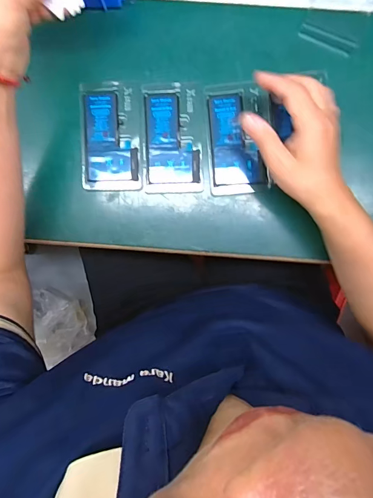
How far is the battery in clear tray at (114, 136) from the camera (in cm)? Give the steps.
Edge pixels: (109, 81), (112, 191)
Physical size ≈ 13.1 cm
Size in pixels = sqrt((112 - 109)^2 + (191 - 81)^2) = 110 px
Focal length ≈ 350 px
Distance from the camera = focal length * physical size / size in pixels = 350 * 13.1 / 110 = 41.7 cm
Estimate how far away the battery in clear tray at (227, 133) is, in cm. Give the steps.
Edge pixels: (236, 83), (242, 194)
Physical size ≈ 13.2 cm
Size in pixels = sqrt((242 - 236)^2 + (194 - 83)^2) = 111 px
Distance from the camera = focal length * physical size / size in pixels = 350 * 13.2 / 111 = 41.6 cm
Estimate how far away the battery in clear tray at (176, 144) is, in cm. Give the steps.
Edge pixels: (171, 82), (174, 193)
Physical size ≈ 13.2 cm
Size in pixels = sqrt((174 - 171)^2 + (193 - 82)^2) = 111 px
Distance from the camera = focal length * physical size / size in pixels = 350 * 13.2 / 111 = 41.6 cm
